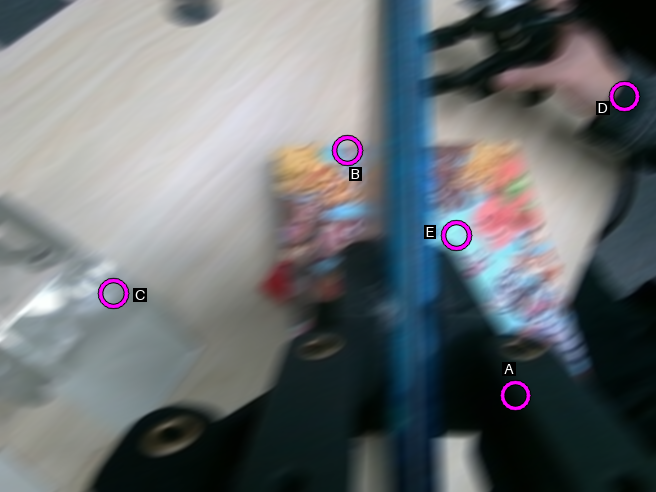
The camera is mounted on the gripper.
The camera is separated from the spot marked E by 417 millimetres.
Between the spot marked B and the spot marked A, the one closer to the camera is the spot marked A.
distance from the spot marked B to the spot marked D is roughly 281 millimetres
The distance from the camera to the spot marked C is 384 millimetres.
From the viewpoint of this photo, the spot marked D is 422 millimetres away.
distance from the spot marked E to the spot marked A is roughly 371 millimetres
